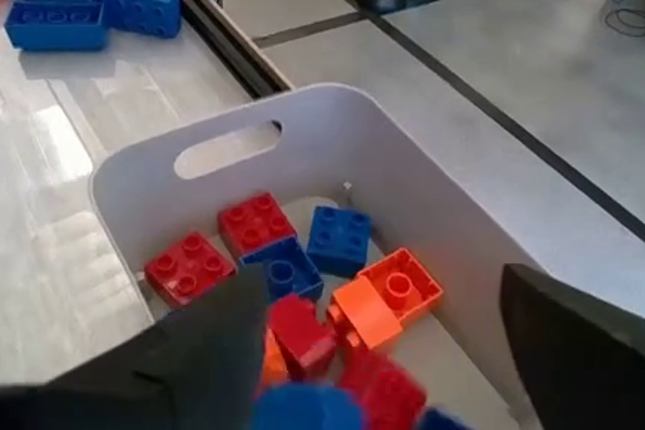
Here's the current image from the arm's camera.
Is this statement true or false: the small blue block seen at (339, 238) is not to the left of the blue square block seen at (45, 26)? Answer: True
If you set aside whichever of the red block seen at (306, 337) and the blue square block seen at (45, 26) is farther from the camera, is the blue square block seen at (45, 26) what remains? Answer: No
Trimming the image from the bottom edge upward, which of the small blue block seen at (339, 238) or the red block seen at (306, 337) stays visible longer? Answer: The small blue block
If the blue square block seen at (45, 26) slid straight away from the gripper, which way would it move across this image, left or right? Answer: Left
